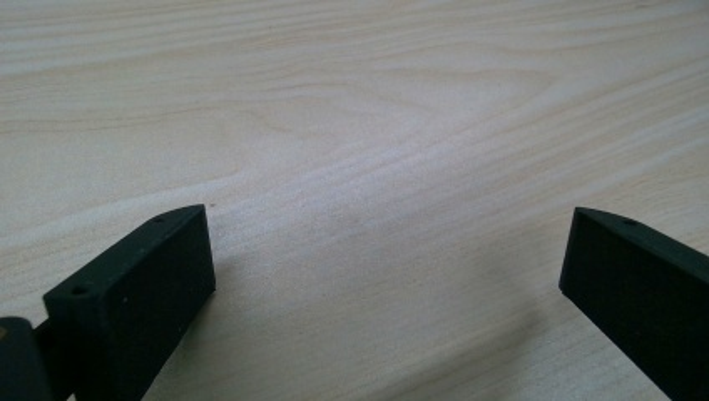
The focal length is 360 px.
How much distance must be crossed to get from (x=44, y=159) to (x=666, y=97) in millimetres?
327

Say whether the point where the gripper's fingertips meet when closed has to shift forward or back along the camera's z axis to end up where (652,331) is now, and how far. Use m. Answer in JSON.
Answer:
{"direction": "back", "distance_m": 0.038}

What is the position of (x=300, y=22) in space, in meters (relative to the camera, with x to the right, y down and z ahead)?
(-0.032, -0.106, 0.215)

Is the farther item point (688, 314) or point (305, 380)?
point (305, 380)

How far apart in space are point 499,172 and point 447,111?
0.043 m

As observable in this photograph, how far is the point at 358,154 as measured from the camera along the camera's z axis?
17.2cm

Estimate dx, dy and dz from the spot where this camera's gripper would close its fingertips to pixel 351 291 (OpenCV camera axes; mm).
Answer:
(-11, 27, 26)

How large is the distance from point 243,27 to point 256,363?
0.180 metres

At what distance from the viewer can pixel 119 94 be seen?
0.176m

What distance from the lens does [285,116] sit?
17.9cm

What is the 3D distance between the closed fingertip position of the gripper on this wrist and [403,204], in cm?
4.9

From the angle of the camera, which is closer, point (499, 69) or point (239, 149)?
point (239, 149)

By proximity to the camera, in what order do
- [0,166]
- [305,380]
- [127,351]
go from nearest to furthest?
1. [127,351]
2. [305,380]
3. [0,166]

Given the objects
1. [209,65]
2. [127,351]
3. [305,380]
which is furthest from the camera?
[209,65]

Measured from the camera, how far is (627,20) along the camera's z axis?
25.2 cm

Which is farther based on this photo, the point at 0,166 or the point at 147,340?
the point at 0,166

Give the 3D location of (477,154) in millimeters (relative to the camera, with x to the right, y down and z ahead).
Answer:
(61, -23, 179)

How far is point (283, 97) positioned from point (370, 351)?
12.7cm

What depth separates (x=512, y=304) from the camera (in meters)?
0.143

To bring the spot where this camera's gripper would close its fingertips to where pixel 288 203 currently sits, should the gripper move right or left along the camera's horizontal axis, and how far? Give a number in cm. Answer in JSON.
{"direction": "left", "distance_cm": 3.8}

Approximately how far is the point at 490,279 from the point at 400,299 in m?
0.039

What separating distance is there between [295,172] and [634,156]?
176 millimetres

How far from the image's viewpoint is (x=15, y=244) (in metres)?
0.136

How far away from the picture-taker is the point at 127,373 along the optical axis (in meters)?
0.067

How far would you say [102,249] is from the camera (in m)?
0.138

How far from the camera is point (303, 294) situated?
13.7 cm

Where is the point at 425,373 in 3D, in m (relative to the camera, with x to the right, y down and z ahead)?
(0.025, 0.061, 0.128)
